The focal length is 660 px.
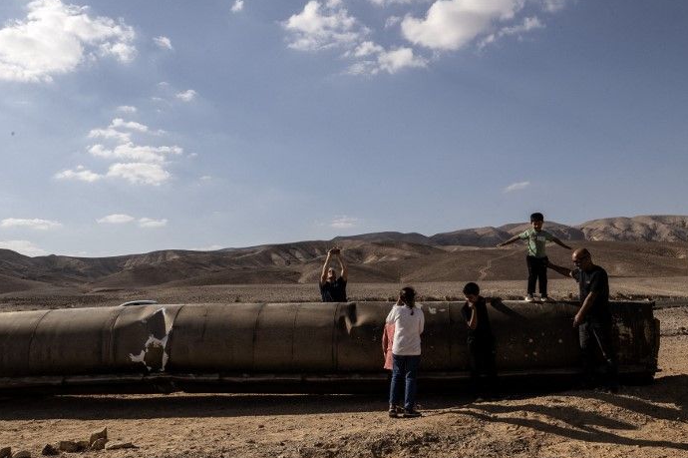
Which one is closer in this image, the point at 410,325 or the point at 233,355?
the point at 410,325

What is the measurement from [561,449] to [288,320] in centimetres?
434

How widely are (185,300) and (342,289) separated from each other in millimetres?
46286

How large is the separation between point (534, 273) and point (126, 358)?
618cm

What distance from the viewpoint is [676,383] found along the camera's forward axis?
887 cm

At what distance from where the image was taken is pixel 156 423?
8.59 m

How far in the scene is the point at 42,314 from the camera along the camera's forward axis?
1067 cm

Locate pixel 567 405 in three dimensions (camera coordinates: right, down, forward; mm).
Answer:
(2721, 2151, 7896)

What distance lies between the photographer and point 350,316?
9.49 metres

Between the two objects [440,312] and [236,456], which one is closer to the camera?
[236,456]

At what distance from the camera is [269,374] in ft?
31.0

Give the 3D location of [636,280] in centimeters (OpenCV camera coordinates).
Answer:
(2698, 483, 5988)

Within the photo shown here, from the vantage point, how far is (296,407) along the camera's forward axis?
358 inches

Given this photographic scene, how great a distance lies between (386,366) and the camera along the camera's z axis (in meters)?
8.18

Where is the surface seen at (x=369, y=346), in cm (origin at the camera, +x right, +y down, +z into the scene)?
(36, 165, 916)

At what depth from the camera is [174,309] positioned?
10246 mm

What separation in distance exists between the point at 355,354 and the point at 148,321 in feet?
10.6

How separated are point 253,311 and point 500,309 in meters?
3.65

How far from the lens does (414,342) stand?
7.97 metres

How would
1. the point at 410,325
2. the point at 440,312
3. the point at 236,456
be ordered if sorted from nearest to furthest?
the point at 236,456 < the point at 410,325 < the point at 440,312

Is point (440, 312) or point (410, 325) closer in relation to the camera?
point (410, 325)

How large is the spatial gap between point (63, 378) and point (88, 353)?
0.54m

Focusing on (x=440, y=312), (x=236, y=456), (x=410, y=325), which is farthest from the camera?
(x=440, y=312)
